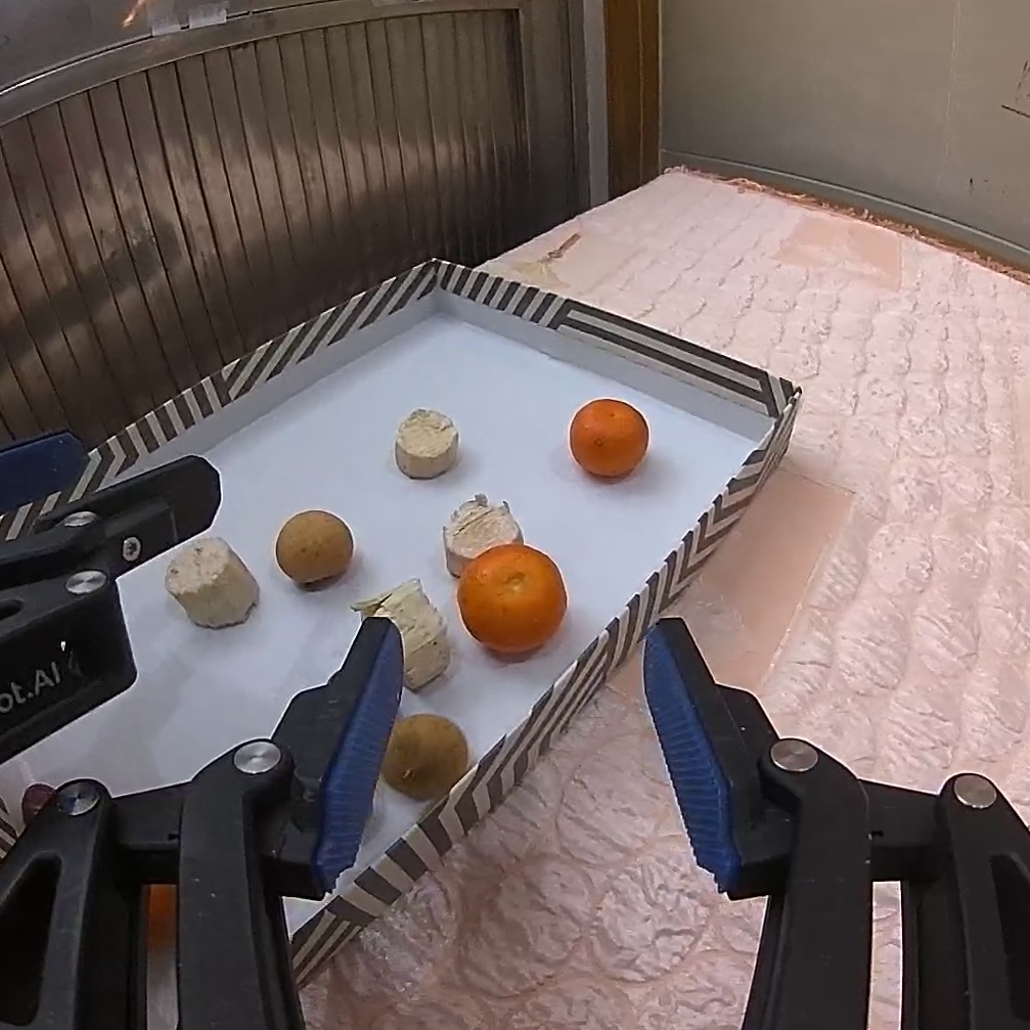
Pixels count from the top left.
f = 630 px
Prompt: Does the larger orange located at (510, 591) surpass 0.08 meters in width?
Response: no

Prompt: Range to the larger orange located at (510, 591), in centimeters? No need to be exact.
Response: 19 centimeters

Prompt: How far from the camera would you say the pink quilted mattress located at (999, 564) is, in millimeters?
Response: 210 millimeters

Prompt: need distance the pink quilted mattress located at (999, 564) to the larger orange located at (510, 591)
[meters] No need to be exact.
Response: 0.21 meters

